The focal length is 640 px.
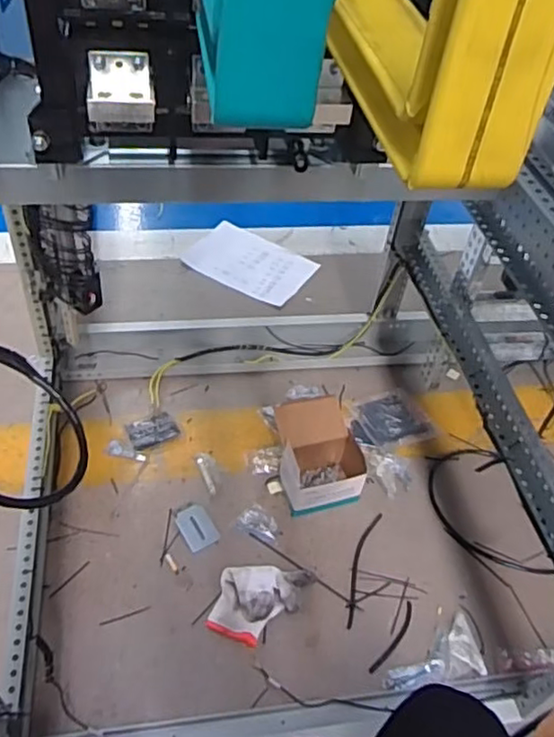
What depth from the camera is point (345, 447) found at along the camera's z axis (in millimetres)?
1167

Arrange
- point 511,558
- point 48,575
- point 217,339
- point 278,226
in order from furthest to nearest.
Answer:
point 278,226, point 217,339, point 511,558, point 48,575

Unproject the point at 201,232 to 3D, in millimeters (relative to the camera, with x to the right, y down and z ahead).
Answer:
(-195, -352, 1650)

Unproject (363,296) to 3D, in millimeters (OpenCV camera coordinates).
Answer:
(215, -180, 1597)

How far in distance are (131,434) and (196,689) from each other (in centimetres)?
45.6

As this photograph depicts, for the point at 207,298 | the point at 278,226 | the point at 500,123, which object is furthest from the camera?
the point at 278,226

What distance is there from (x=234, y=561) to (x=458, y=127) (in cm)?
86.2

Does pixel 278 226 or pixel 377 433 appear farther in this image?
pixel 278 226

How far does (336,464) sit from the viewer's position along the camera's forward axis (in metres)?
1.19

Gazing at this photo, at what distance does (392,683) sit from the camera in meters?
0.95

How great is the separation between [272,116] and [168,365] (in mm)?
953

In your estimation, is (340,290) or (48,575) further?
(340,290)

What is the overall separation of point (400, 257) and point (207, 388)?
0.46 meters

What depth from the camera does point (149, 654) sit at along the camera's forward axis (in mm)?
941

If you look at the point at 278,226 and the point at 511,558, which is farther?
the point at 278,226

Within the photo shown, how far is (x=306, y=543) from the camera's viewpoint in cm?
109.3

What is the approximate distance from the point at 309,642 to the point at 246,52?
2.841 feet

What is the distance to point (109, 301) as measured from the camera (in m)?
1.44

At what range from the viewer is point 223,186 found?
2.541ft

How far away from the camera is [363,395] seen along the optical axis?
52.52 inches

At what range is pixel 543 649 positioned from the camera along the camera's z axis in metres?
1.00

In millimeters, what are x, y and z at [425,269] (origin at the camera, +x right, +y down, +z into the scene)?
(277, -186, 1201)

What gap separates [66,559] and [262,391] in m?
0.50
